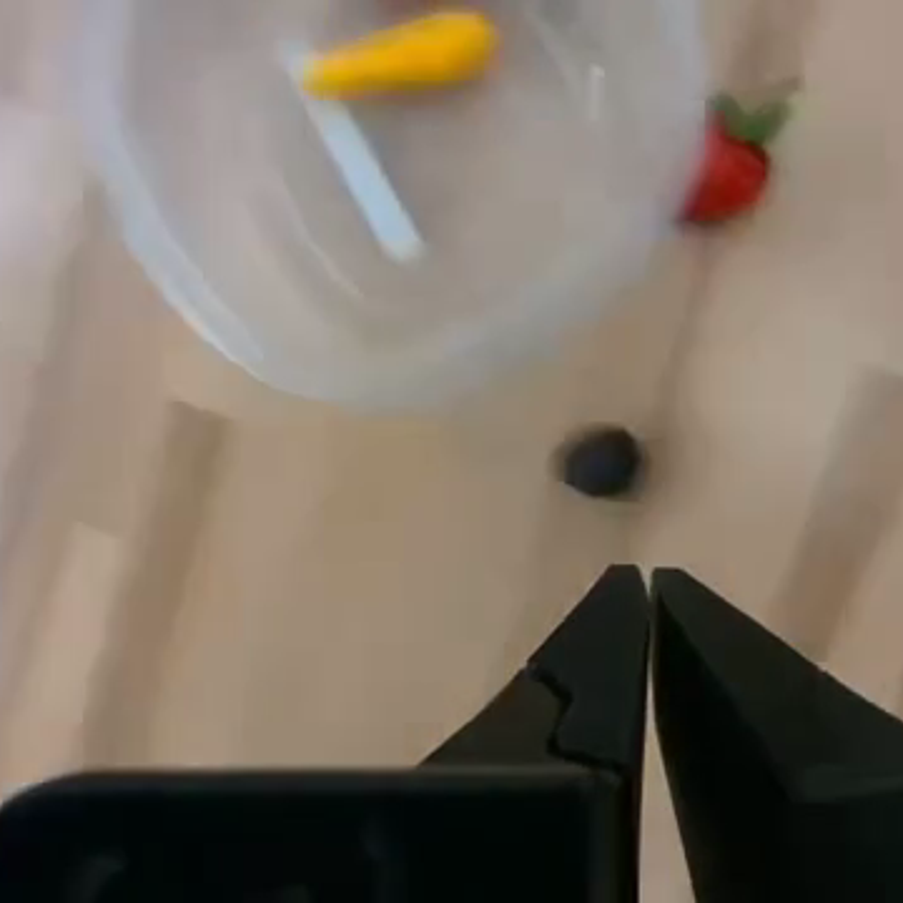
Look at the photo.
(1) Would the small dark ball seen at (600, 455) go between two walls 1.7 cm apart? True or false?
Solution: false
